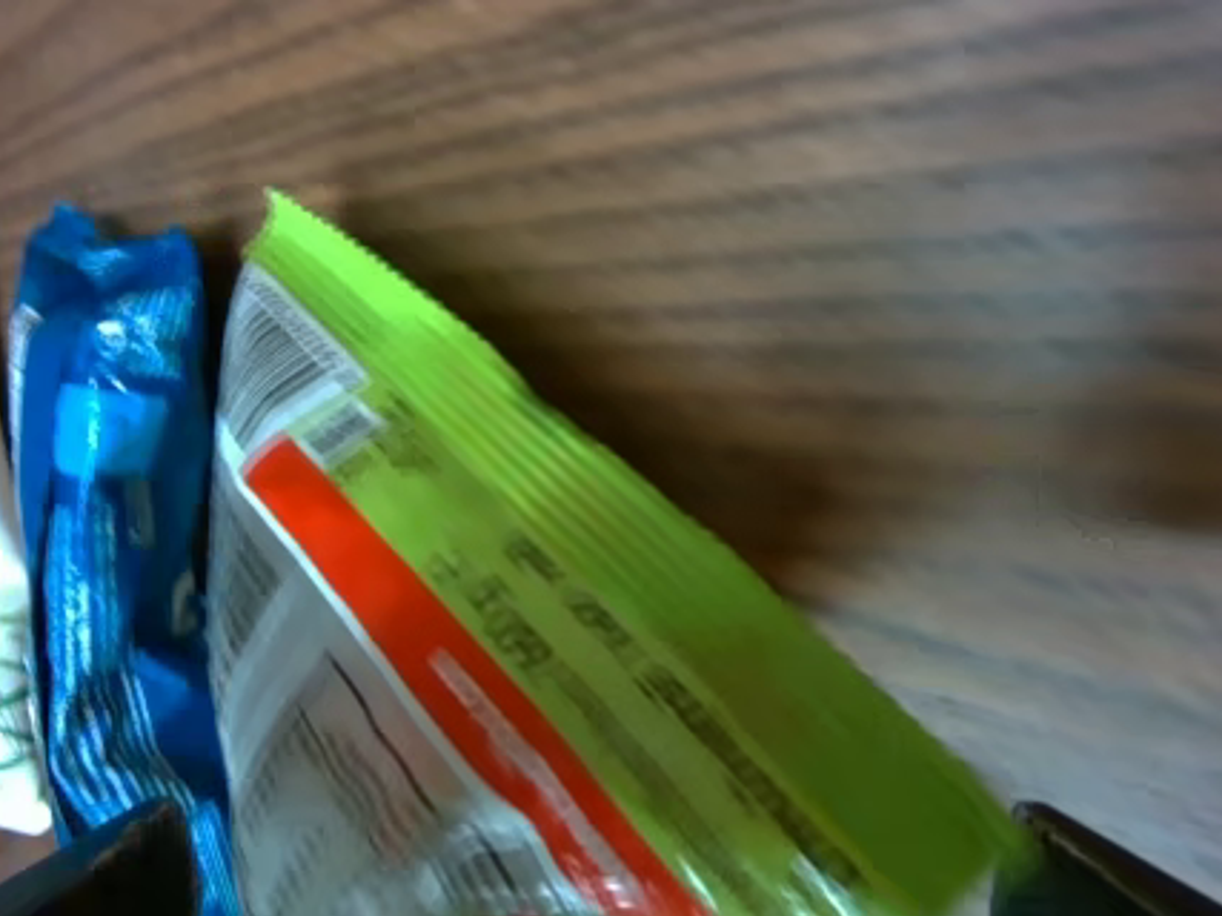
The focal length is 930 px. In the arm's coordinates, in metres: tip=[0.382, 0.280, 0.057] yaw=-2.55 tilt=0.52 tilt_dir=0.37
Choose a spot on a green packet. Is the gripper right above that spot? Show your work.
Green packet: pixel (556, 739)
Going straight down, the gripper lands at: (587, 852)
Gap right in the image: about -0.006 m
Gap up in the image: about 0.010 m
Image right, in the arm's axes = (cos(yaw), sin(yaw)) = (cos(-2.55), sin(-2.55)) = (-0.830, -0.558)
Image up, in the arm's axes = (-sin(yaw), cos(yaw)) = (0.558, -0.830)
Move = gap right * image right + gap up * image up = -0.006 * (-0.830, -0.558) + 0.010 * (0.558, -0.830) = (0.011, -0.005) m
New position = tip + move = (0.382, 0.280) + (0.011, -0.005) = (0.393, 0.275) m
Distance to move = sqrt(0.011^2 + (-0.005)^2) = 0.012 m
Lined up (within 0.02 m)? 0.012 < 0.02, so yes
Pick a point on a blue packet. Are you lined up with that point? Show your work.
Blue packet: pixel (104, 339)
Going straight down, the gripper lands at: (587, 852)
Gap right in the image: about -0.131 m
Gap up in the image: about 0.038 m
Image right, in the arm's axes = (cos(yaw), sin(yaw)) = (cos(-2.55), sin(-2.55)) = (-0.830, -0.558)
Image up, in the arm's axes = (-sin(yaw), cos(yaw)) = (0.558, -0.830)
Move = gap right * image right + gap up * image up = -0.131 * (-0.830, -0.558) + 0.038 * (0.558, -0.830) = (0.130, 0.042) m
New position = tip + move = (0.382, 0.280) + (0.130, 0.042) = (0.512, 0.322) m
Distance to move = sqrt(0.130^2 + 0.042^2) = 0.137 m
Lined up (within 0.02 m)? 0.137 >= 0.02, so no
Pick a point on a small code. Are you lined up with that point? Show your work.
Small code: pixel (284, 356)
Going straight down, the gripper lands at: (587, 852)
Gap right in the image: about -0.069 m
Gap up in the image: about 0.042 m
Image right, in the arm's axes = (cos(yaw), sin(yaw)) = (cos(-2.55), sin(-2.55)) = (-0.830, -0.558)
Image up, in the arm's axes = (-sin(yaw), cos(yaw)) = (0.558, -0.830)
Move = gap right * image right + gap up * image up = -0.069 * (-0.830, -0.558) + 0.042 * (0.558, -0.830) = (0.081, 0.004) m
New position = tip + move = (0.382, 0.280) + (0.081, 0.004) = (0.463, 0.284) m
Distance to move = sqrt(0.081^2 + 0.004^2) = 0.081 m
Lined up (within 0.02 m)? 0.081 >= 0.02, so no
